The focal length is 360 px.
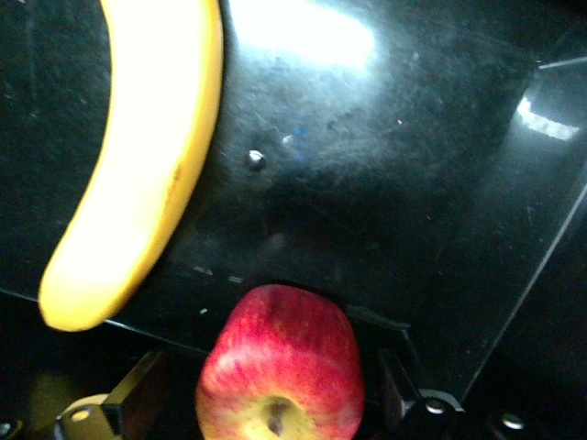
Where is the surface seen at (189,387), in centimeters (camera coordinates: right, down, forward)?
(-5.2, 8.0, 17.2)

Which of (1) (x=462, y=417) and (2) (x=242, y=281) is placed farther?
(2) (x=242, y=281)

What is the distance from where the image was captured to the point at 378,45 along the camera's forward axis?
148 millimetres

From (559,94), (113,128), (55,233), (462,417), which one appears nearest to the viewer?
(462,417)

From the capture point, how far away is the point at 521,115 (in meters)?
0.155

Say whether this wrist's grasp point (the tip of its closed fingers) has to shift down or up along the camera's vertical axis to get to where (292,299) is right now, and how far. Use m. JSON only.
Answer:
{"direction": "up", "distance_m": 0.030}

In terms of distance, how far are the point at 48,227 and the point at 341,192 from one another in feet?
0.485

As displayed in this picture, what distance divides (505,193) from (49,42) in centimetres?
21.5

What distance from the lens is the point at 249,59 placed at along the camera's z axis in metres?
0.150

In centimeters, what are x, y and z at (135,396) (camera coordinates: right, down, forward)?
(-5.5, 5.9, 12.1)

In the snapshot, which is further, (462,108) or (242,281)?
(242,281)

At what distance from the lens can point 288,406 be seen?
0.425 feet

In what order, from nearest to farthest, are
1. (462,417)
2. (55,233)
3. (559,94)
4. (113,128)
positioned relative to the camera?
1. (462,417)
2. (113,128)
3. (559,94)
4. (55,233)

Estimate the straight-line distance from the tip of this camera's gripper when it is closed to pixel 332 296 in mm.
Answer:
43

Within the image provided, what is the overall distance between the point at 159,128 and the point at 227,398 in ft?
0.326

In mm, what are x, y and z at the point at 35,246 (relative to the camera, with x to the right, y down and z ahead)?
(-134, 11, 181)

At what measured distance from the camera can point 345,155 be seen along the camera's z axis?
0.532 ft

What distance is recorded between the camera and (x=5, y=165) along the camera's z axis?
16.9 centimetres

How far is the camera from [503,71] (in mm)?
150

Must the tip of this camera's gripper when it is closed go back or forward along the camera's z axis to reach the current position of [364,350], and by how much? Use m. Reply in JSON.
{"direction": "forward", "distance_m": 0.029}

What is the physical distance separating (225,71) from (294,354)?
0.118 meters

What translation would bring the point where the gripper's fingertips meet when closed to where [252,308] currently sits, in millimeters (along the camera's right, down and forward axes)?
(-7, -28, -21)

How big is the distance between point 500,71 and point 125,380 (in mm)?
191

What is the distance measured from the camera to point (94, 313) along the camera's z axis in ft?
0.501

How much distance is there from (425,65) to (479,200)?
0.218 ft

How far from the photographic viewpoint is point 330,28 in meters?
0.146

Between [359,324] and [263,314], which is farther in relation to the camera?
[359,324]
